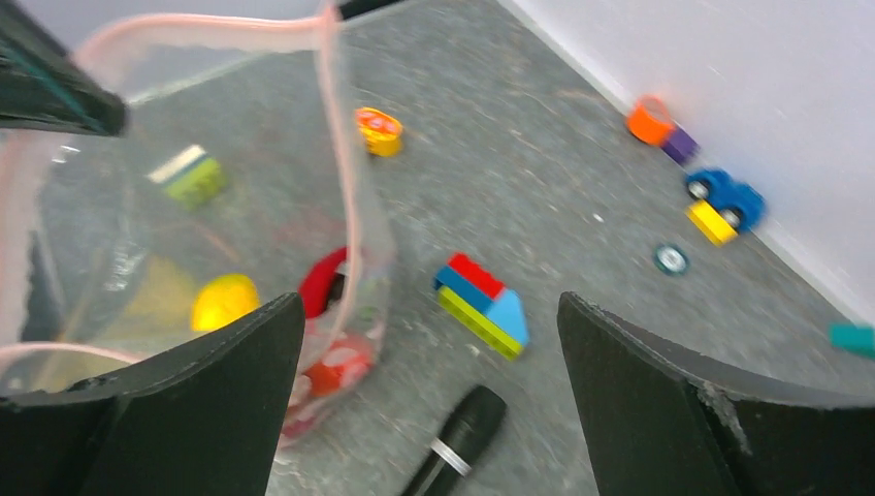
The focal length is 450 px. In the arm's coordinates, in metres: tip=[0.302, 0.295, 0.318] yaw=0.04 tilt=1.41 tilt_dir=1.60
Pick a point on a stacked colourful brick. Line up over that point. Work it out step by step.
Stacked colourful brick: pixel (480, 305)
Going straight down, the gripper lands at: (415, 430)
Error right in the picture ≈ 0.062 m
Error up in the picture ≈ 0.112 m
Picture right, in the arm's axes = (cos(yaw), sin(yaw)) = (cos(0.04), sin(0.04)) = (0.999, 0.040)
Picture up, in the arm's axes = (-sin(yaw), cos(yaw)) = (-0.040, 0.999)
Move = error right × picture right + error up × picture up = 0.062 × (0.999, 0.040) + 0.112 × (-0.040, 0.999) = (0.057, 0.114) m
Goal = tip + move = (0.302, 0.295) + (0.057, 0.114) = (0.359, 0.409) m
Length of the move = √(0.057² + 0.114²) = 0.127 m
Lined up already (within 0.02 m)? 0.127 ≥ 0.02, so no
